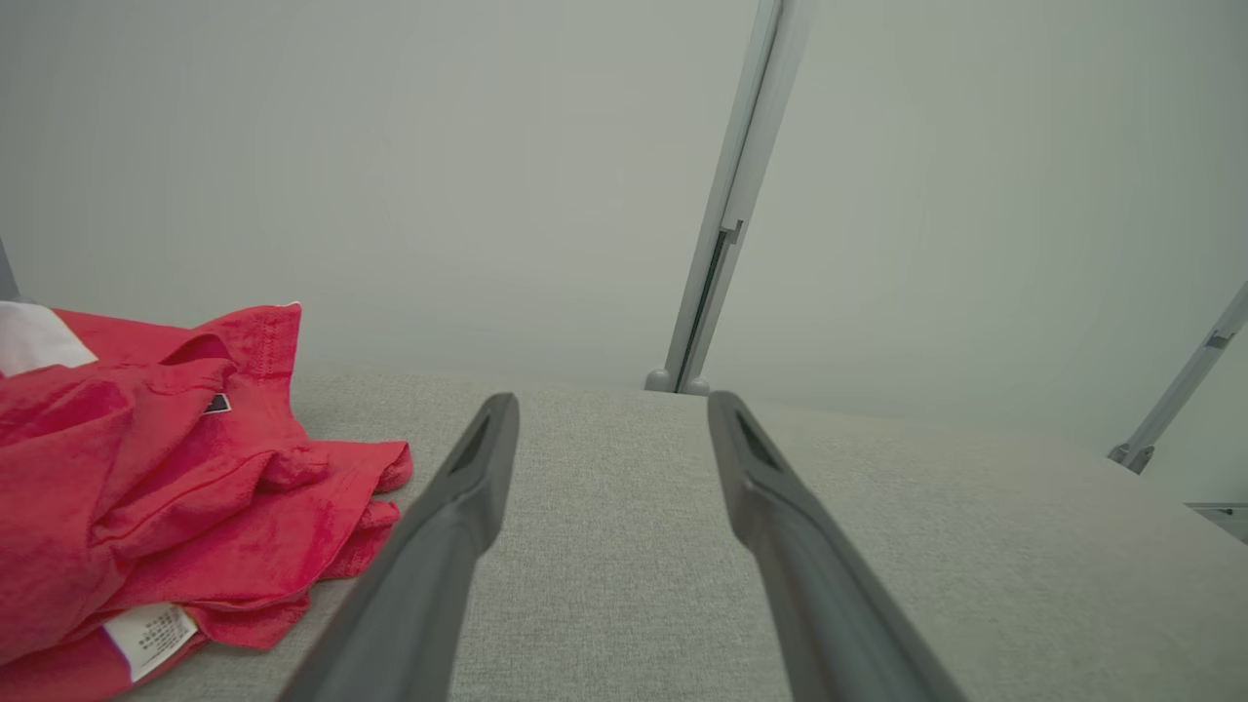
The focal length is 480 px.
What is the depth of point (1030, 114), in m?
0.66
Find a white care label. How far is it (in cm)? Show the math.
Pixel: (149, 630)
Edge pixels: (121, 651), (188, 617)
Size in pixels = √((188 - 121)² + (651 - 617)²) = 75 px
True size ≈ 2.6 cm
Distance from the camera = focal length × true size / size in pixels = 480 × 2.6 / 75 = 16.6 cm
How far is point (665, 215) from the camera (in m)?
0.69
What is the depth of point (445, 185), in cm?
64.1
